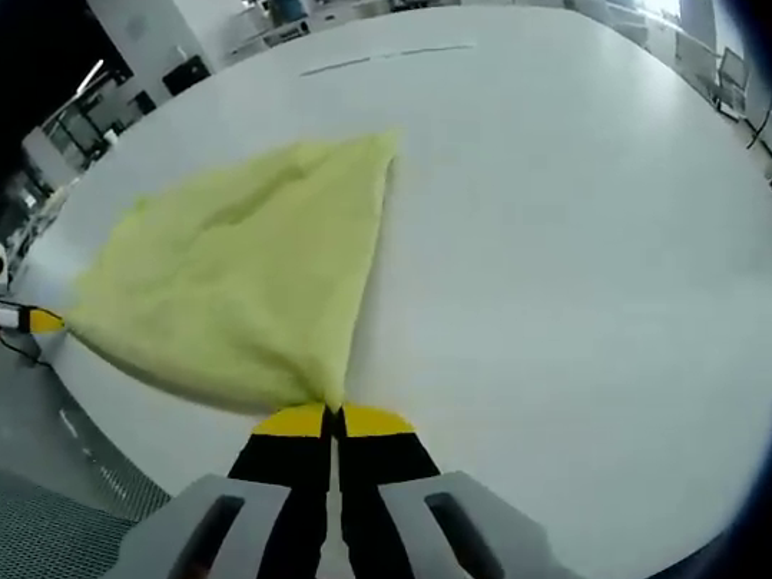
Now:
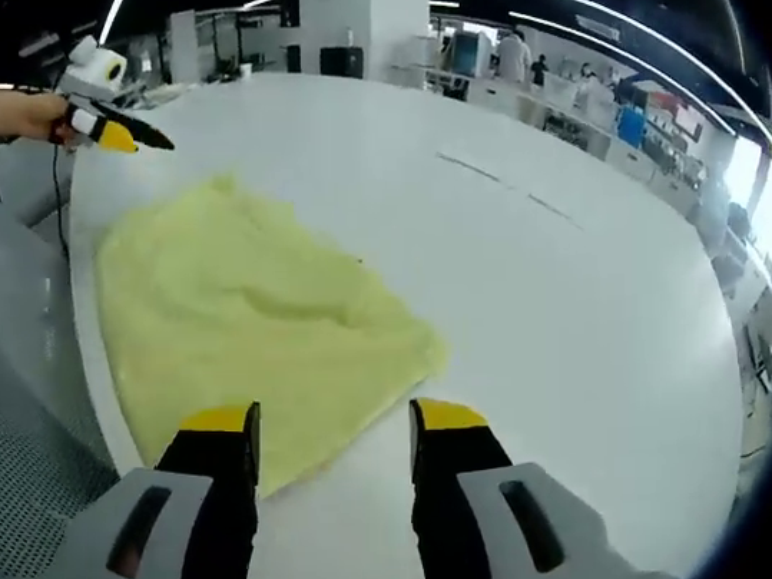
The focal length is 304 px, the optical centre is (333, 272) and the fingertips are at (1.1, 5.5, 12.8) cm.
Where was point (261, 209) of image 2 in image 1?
[186, 186]
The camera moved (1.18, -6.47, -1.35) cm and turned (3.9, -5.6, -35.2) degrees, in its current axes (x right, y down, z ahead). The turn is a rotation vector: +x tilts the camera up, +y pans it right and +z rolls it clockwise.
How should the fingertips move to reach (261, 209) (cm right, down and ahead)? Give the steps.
Same point in image 1: (186, 186)
Lens distortion: too large to triangulate
Depth ≈ 33.2 cm
Right of the camera ≈ -8.1 cm
Down from the camera ≈ -7.0 cm
From the fingertips = (right, down, depth) - fingertips = (-8.1, -7.0, 33.2) - (1.1, 5.5, 12.8) = (-9.2, -12.5, 20.4) cm
Would the fingertips close on that exact spot? no
